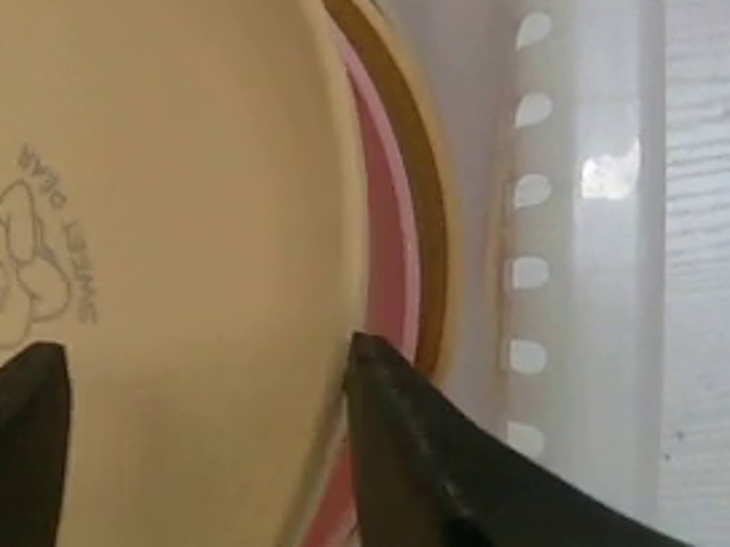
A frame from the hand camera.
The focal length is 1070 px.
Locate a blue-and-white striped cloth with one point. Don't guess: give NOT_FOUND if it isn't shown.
NOT_FOUND
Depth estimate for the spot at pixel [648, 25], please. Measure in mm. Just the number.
153
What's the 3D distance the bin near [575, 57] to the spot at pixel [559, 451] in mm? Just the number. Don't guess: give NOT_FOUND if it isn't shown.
55
